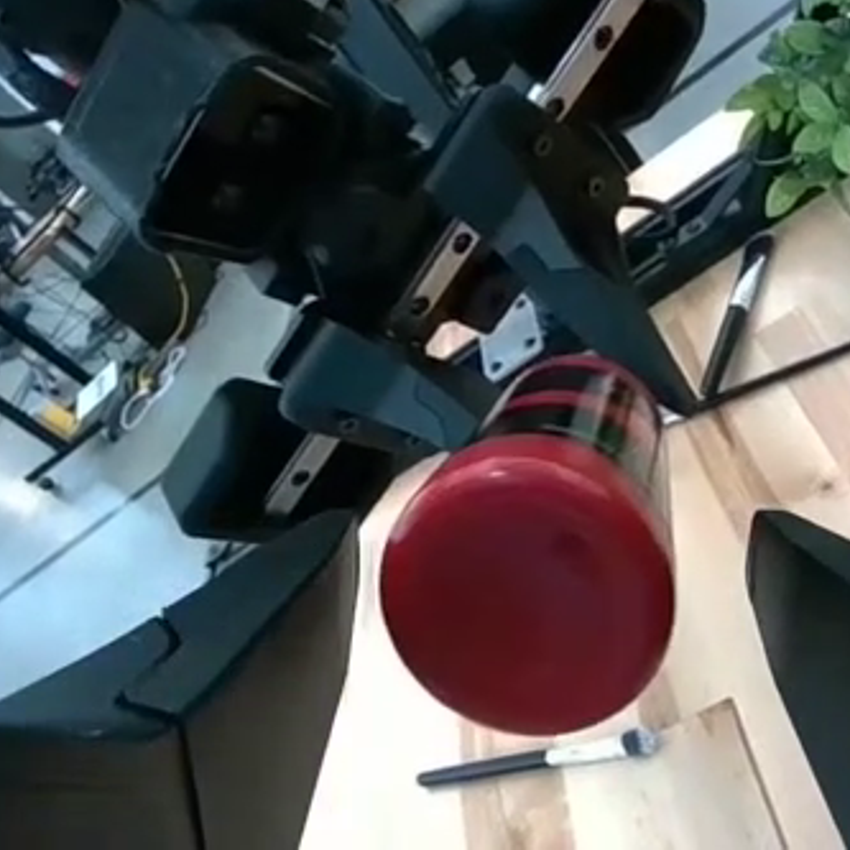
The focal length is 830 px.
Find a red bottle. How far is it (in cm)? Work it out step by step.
Location: (529, 552)
Opposite edges: (389, 544), (670, 544)
Size in the image = 670 - 389 = 281 px
Physical size ≈ 3.1 cm
Depth = focal length * physical size / size in the image = 830 * 3.1 / 281 = 9.2 cm
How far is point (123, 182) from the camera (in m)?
0.176
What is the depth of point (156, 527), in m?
3.155
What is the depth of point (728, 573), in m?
0.389
